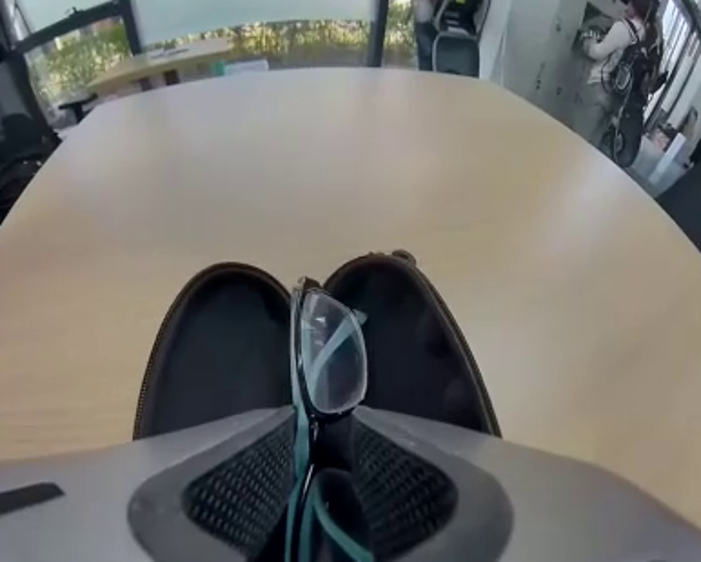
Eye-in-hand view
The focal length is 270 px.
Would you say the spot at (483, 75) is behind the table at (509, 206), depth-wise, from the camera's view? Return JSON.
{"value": true}

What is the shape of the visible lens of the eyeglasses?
A rounded rectangle

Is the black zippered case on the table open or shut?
Open

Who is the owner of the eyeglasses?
The photo does not show this.

